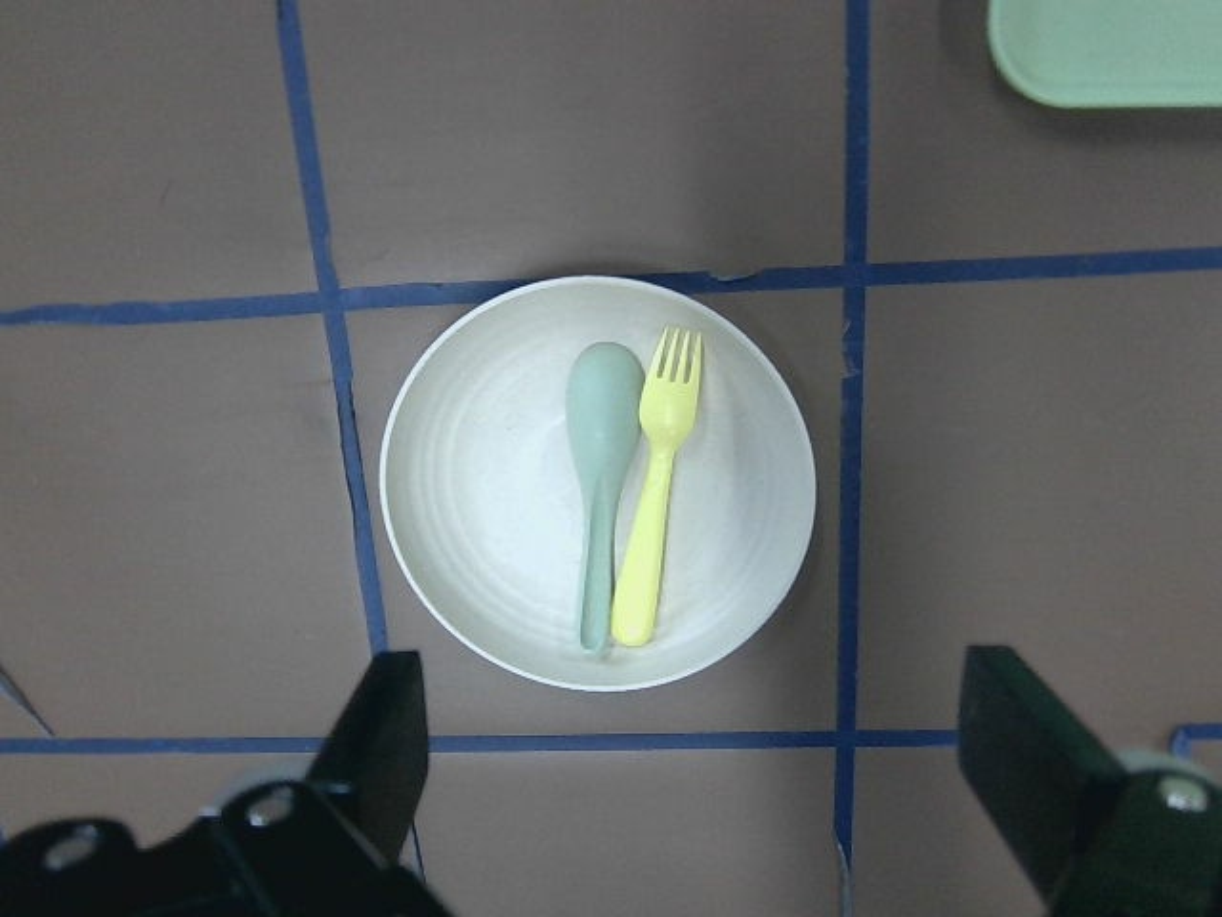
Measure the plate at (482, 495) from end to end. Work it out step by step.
Real span ≈ 19.8 cm
Endpoints: (380, 484), (814, 484)
Span in pixels = 814 - 380 = 434 px
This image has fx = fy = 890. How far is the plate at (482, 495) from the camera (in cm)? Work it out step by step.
Depth = focal length × real span / span in pixels = 890 × 19.8 / 434 = 40.6 cm
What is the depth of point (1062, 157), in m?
0.38
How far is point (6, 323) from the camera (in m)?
0.42
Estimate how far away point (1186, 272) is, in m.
0.39
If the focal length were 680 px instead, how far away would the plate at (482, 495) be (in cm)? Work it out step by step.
Depth = focal length × real span / span in pixels = 680 × 19.8 / 434 = 31.0 cm
